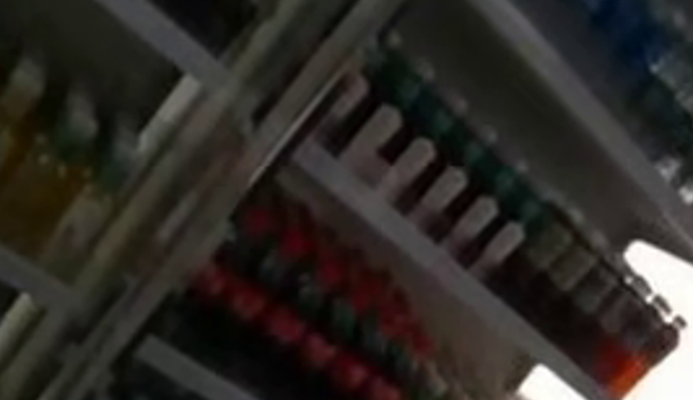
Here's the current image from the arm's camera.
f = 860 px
How much further from the lens than the point at (320, 40) is the point at (590, 287)? Answer in a sentence. Answer: Seen from the camera, the point at (590, 287) lies further off than the point at (320, 40) by about 0.4 metres.
How far away does the point at (234, 284) sit from the point where this was shot? Tell me briefly. Answer: The depth of the point at (234, 284) is 1.2 metres.
Which one is closer to the lens, the point at (439, 198) or the point at (42, 128), in this image? Answer in a sentence. Answer: Between the point at (439, 198) and the point at (42, 128), the lens is nearest to the point at (42, 128).
depth of the point at (445, 112)
Answer in a sentence. Answer: Along the camera's viewing axis, the point at (445, 112) is 1.3 metres out.
What's the 3D distance the point at (445, 112) to the point at (320, 40)? Answer in a sentence. Answer: From the point at (445, 112) to the point at (320, 40) it is 0.3 metres.
From the camera's point of view, is the point at (595, 1) more than 0.73 metres away? Answer: yep
Distance of the point at (234, 284) relative to the point at (590, 287)? Answer in a sentence. Answer: The 3D distance between the point at (590, 287) and the point at (234, 284) comes to 0.6 metres.
